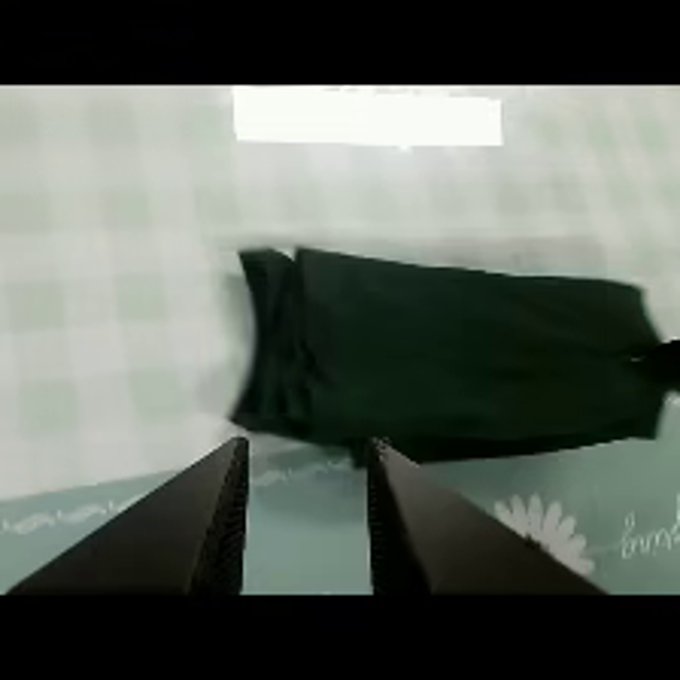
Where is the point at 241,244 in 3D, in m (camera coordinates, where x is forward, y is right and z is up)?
(0.613, -0.063, 0.090)

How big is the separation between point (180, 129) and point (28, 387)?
10.05 inches

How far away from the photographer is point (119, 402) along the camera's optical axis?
53.9cm

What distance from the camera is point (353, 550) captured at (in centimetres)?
56.9

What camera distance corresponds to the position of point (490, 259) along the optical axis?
2.321 ft

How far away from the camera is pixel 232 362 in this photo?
580mm

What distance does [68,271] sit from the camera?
1.816 feet

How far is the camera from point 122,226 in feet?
1.902

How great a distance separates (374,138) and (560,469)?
13.99 inches

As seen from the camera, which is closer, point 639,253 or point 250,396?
point 250,396

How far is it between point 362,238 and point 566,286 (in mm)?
202

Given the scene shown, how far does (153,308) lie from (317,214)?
175mm

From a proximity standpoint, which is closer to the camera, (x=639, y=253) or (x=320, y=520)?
(x=320, y=520)

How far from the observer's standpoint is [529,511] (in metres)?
0.642

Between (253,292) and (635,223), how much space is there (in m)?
0.459

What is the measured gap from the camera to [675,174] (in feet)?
2.772

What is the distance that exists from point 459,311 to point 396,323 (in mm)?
66

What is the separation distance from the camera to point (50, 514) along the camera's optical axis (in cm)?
49.8

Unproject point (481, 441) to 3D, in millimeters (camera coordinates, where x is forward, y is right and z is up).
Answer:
(622, 140, -77)

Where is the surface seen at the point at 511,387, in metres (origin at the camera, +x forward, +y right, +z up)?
(0.641, 0.171, -0.031)
